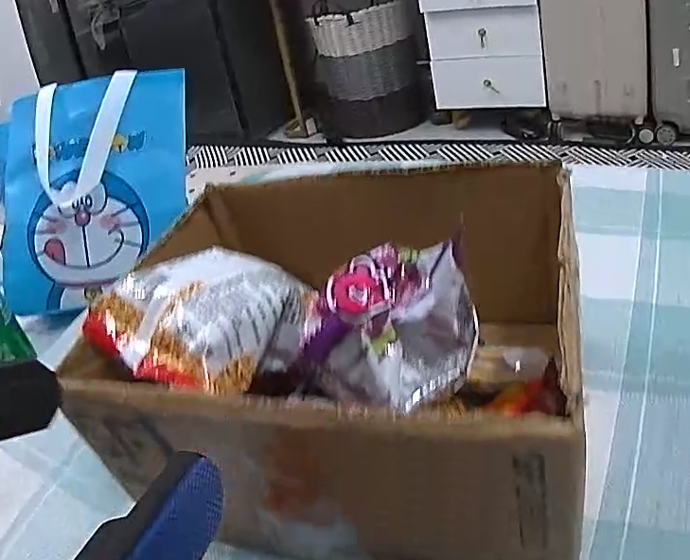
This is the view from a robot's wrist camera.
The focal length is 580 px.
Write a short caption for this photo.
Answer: Snack packets in an open cardboard box
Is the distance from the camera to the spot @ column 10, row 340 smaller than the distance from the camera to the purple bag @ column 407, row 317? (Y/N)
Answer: N
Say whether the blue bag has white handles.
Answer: Yes, it does.
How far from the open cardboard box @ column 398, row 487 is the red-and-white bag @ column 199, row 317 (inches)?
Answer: Around 4.4 inches, point to point.
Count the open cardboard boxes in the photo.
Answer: There is one open cardboard box.
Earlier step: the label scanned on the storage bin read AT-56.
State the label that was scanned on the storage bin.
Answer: The storage bin's label read AT-56.
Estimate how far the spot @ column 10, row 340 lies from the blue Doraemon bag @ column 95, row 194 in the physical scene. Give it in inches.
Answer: I get 8.4 inches.
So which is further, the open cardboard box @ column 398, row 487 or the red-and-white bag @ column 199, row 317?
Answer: The red-and-white bag is further away.
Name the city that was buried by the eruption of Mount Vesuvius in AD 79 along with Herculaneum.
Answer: Pompeii was buried along with Herculaneum.
